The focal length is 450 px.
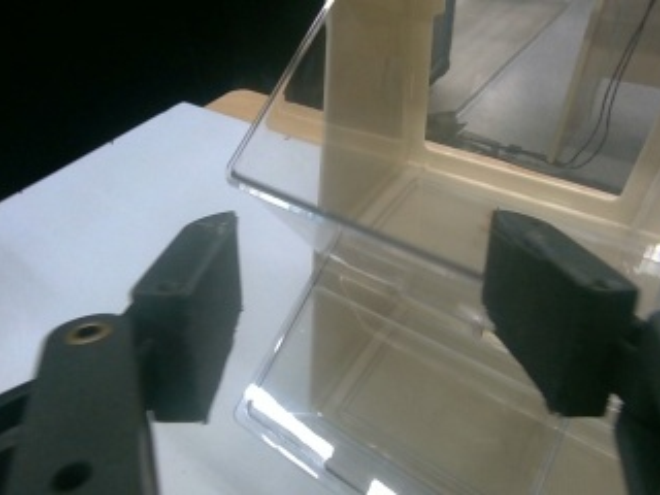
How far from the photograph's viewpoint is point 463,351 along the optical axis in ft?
1.075

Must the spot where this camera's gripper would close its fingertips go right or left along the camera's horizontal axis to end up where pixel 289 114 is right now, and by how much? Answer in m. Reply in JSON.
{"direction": "left", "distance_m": 0.025}

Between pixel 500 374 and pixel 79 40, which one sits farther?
pixel 79 40

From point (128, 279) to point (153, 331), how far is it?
368mm

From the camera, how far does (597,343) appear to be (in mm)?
74

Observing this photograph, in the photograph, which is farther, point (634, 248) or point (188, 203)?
point (188, 203)

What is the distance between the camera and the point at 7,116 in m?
0.914

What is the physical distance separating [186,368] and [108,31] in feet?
3.887

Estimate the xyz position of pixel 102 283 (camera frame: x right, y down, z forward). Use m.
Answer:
(-0.207, 0.033, 0.407)

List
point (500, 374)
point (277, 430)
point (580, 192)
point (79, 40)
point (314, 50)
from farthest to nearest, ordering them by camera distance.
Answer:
point (79, 40), point (500, 374), point (277, 430), point (580, 192), point (314, 50)

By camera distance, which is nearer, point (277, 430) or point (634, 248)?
point (634, 248)

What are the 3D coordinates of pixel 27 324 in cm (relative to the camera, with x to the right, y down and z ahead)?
(-25.7, 6.6, 38.0)

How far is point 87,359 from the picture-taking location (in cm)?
6.3

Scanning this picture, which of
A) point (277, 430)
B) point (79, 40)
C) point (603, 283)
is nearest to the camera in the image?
point (603, 283)

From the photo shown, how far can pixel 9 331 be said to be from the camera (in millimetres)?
376

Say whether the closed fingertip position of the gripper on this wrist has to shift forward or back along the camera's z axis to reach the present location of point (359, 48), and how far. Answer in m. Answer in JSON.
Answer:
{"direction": "forward", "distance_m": 0.088}

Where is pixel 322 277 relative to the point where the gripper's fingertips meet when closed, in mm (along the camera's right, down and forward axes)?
(-13, 10, 128)

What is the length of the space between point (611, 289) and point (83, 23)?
3.902ft

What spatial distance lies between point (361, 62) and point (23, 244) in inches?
16.59

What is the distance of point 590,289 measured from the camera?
0.235 ft

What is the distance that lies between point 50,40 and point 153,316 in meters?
1.121

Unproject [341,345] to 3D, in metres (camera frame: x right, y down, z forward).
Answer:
(0.008, 0.067, 0.308)

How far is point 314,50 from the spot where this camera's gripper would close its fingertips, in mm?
106

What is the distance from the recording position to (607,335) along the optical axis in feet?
0.242

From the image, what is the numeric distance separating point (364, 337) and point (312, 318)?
3.68 inches

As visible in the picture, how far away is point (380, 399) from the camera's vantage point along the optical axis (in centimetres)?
30.6

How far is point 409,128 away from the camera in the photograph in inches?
10.39
